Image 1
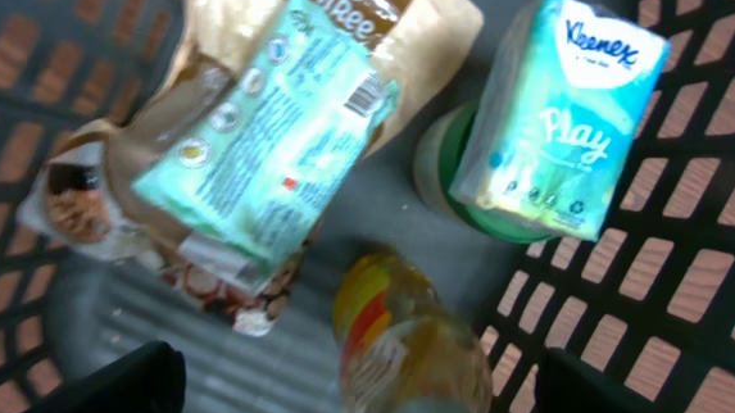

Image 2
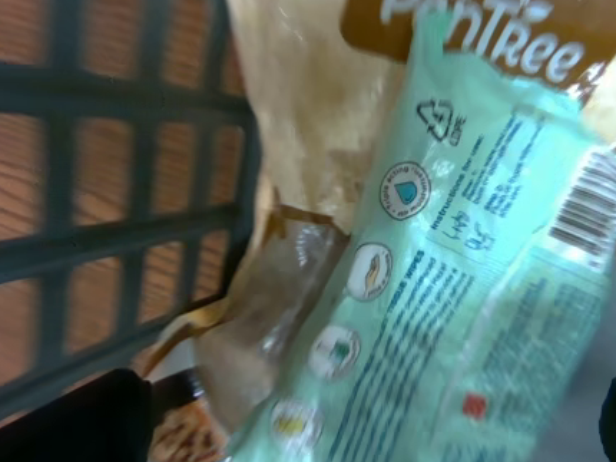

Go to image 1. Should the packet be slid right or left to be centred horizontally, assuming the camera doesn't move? right
